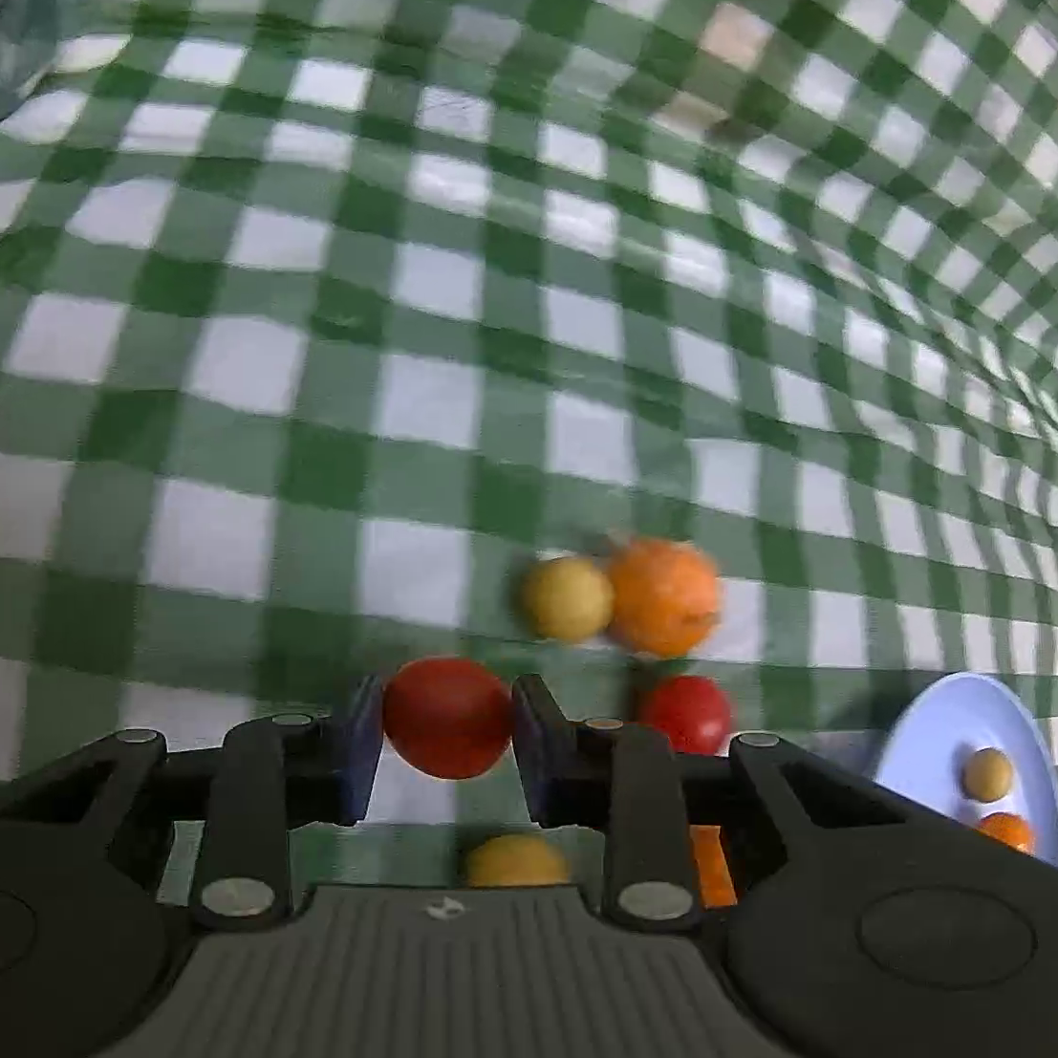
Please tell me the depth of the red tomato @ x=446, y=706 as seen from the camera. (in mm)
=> about 143mm
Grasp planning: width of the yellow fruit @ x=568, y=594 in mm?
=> about 28mm
